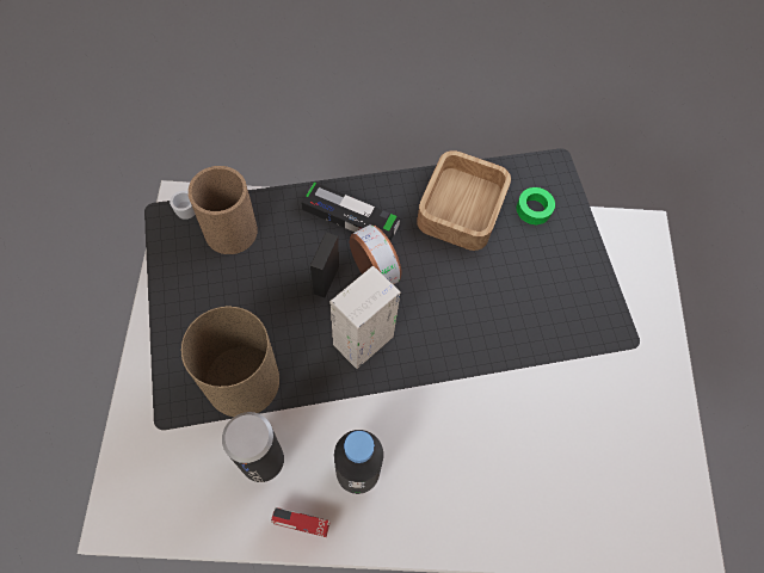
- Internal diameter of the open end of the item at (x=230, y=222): 6.5 centimetres
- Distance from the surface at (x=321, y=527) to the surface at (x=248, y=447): 14.1 centimetres
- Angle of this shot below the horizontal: 65 deg
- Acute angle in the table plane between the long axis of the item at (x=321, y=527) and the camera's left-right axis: 13 deg
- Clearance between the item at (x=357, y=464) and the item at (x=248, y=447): 6.3 centimetres
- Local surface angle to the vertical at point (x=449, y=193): 90 deg
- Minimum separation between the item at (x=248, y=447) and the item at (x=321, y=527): 3.5 centimetres
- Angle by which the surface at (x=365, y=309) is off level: 1 deg
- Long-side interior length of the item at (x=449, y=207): 11.0 centimetres
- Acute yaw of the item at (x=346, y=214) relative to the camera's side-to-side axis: 25 deg
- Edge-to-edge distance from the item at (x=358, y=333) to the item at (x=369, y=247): 2.4 centimetres
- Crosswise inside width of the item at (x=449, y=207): 9.2 centimetres
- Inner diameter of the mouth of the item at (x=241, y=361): 9.2 centimetres
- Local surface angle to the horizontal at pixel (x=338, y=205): 0 deg
